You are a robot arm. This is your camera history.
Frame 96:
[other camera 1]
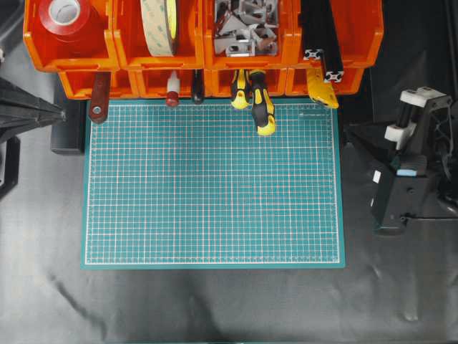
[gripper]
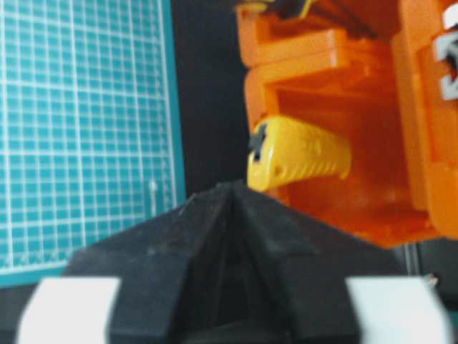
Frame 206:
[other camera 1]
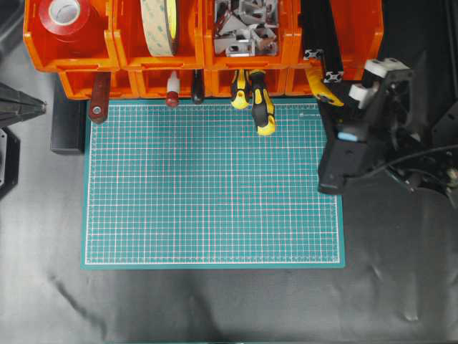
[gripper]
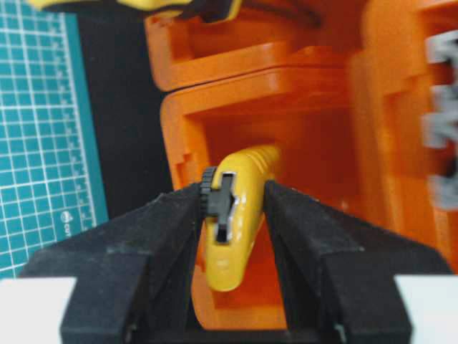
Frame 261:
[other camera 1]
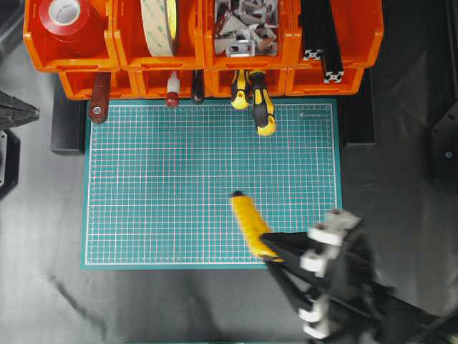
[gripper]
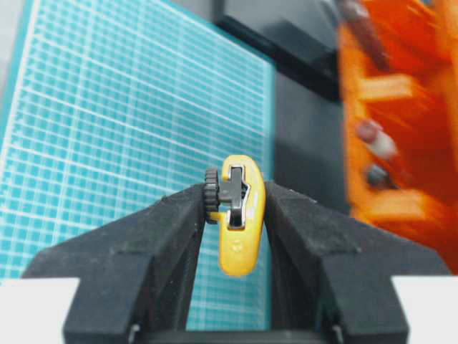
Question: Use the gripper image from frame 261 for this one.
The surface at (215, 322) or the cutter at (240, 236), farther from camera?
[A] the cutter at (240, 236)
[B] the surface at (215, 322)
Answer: B

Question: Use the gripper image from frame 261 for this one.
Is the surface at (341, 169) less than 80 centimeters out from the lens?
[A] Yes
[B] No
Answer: A

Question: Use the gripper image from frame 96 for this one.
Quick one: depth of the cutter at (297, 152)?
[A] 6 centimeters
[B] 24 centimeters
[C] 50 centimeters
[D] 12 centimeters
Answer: B

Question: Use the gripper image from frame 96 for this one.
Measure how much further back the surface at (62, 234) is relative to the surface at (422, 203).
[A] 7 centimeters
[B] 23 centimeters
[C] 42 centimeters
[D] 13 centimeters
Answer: D

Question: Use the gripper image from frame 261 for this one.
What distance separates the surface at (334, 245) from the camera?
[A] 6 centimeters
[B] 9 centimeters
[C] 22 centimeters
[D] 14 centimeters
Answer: B

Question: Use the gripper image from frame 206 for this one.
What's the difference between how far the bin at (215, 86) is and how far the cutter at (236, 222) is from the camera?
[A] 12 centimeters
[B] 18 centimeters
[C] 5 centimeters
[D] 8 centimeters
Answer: C

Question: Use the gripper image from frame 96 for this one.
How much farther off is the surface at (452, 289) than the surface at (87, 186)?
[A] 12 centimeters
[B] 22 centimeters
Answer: A

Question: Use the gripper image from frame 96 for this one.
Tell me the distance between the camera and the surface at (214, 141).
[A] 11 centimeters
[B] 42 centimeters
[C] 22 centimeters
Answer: B

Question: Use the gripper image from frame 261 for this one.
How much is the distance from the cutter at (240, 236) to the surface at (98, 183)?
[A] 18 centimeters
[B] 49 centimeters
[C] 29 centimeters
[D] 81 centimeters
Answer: C

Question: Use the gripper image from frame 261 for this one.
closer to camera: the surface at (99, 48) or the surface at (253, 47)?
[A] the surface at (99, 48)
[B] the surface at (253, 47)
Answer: A

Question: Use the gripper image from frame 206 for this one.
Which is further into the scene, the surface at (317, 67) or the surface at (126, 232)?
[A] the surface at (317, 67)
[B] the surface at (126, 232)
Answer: A

